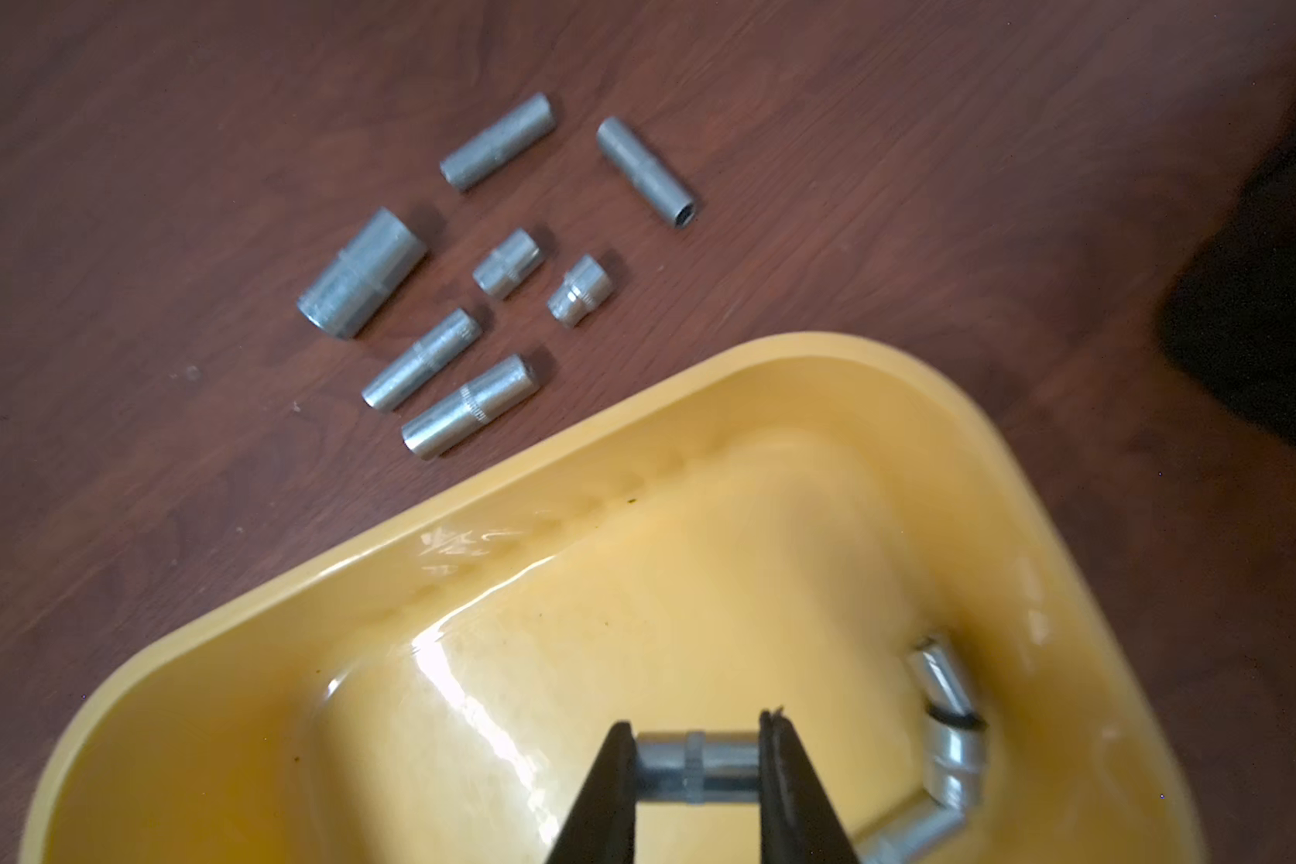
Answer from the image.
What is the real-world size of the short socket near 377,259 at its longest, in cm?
4.4 cm
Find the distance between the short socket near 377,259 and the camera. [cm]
18.4 cm
